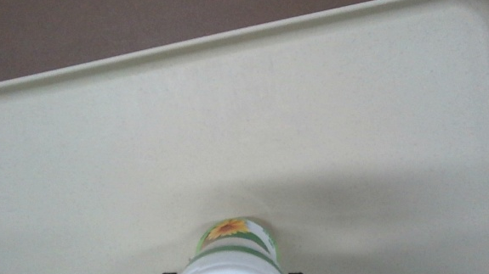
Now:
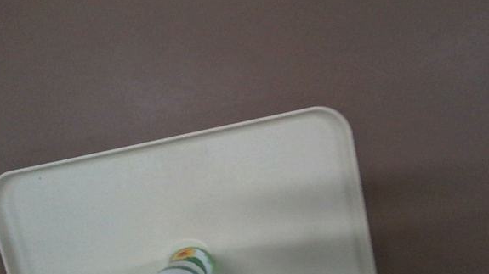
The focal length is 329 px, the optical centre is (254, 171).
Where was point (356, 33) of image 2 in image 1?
out of view
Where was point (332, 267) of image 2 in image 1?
[464, 259]
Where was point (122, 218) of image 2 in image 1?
[129, 176]
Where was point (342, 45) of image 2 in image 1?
out of view
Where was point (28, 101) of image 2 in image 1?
out of view
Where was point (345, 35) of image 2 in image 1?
out of view
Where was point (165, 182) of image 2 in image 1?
[199, 118]
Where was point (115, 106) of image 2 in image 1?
out of view
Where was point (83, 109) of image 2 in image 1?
out of view
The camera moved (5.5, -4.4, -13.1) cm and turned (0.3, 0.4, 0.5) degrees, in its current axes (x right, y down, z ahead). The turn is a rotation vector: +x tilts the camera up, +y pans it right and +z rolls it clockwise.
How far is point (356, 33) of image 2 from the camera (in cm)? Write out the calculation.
Same point in image 1: out of view, so can't triangulate
Depth by eye ≈ 32.5 cm
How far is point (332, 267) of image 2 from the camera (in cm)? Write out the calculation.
Same point in image 1: (464, 259)
Lens distortion: small
Corrected for the turn = (464, 259) rotated by (-0.3, -0.4, -0.5) degrees = (462, 259)
Shift in x = 462 - 332 = 130 px
Pixels from centre = 462 - 254 = 208 px
Depth = (focal length × move right - pixels from centre × move ahead) / shift = (329 × 5.5 - 208 × (-13.1)) / 130 = (1809.5 - (-2724.8)) / 130 = 4534.3 / 130 = 34.9 cm
